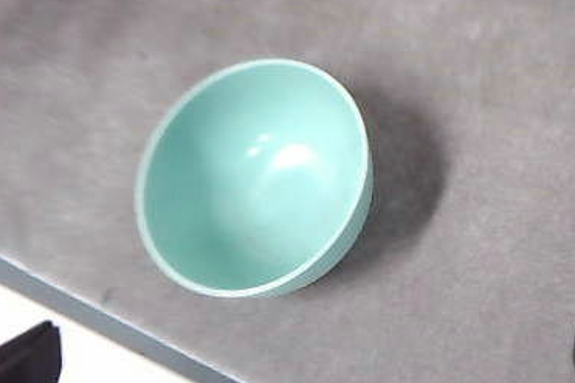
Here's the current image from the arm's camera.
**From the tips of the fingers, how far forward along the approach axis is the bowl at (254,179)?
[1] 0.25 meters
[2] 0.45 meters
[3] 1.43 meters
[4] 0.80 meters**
1

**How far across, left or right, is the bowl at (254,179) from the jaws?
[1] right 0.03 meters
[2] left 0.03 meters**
2

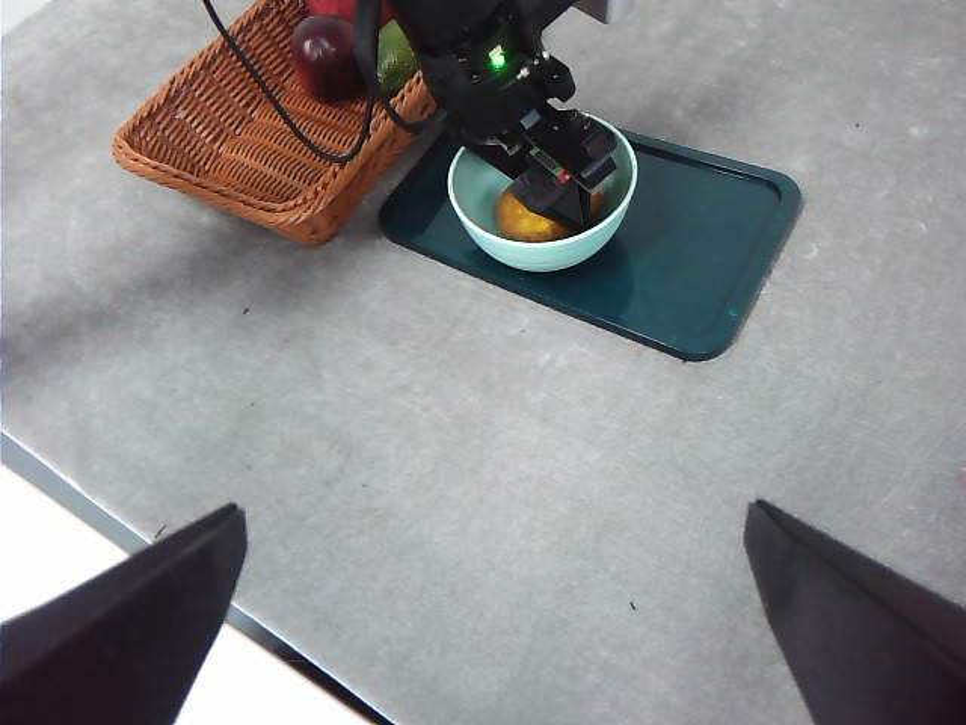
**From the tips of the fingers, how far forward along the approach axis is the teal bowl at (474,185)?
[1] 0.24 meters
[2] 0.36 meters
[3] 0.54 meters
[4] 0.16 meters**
2

